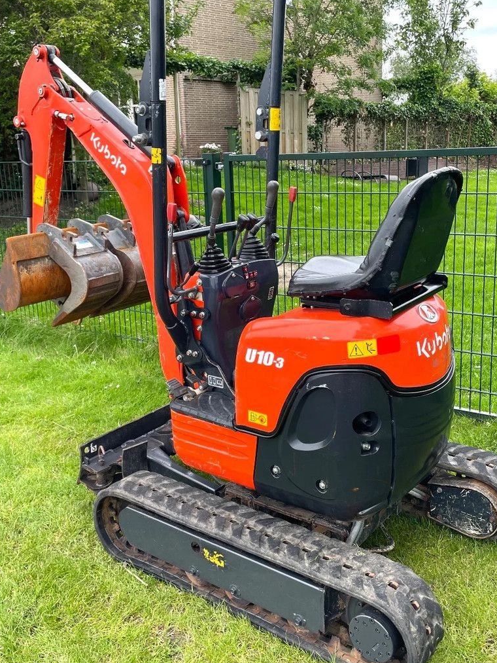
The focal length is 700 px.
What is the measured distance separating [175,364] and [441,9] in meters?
24.8

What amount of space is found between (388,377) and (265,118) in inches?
61.8

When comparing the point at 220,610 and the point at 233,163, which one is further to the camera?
the point at 233,163

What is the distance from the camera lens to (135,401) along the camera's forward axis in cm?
531

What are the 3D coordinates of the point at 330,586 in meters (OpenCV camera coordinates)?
(0.31, 0.97, 2.72)

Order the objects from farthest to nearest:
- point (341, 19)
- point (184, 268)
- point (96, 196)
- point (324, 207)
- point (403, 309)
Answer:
1. point (341, 19)
2. point (96, 196)
3. point (324, 207)
4. point (184, 268)
5. point (403, 309)

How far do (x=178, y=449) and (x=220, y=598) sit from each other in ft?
2.36

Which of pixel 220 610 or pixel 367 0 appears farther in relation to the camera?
pixel 367 0

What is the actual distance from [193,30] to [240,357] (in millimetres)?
20084

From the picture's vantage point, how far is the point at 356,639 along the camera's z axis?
273 cm

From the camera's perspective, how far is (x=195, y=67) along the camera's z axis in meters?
19.0

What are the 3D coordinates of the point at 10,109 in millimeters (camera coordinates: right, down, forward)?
(-3647, -3405, 10768)

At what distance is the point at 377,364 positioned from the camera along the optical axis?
8.68ft

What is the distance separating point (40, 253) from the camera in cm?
392

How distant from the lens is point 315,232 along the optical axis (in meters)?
5.26

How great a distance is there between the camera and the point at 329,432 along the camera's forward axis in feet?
9.09

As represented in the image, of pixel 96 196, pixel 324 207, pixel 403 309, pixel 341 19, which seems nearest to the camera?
pixel 403 309

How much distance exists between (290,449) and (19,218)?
484 cm

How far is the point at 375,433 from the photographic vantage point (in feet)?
8.90

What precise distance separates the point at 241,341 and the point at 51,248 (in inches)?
60.0

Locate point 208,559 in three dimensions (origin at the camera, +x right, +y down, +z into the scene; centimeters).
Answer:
(-17, 99, 313)

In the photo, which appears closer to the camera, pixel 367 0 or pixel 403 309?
pixel 403 309

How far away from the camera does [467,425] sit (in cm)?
466
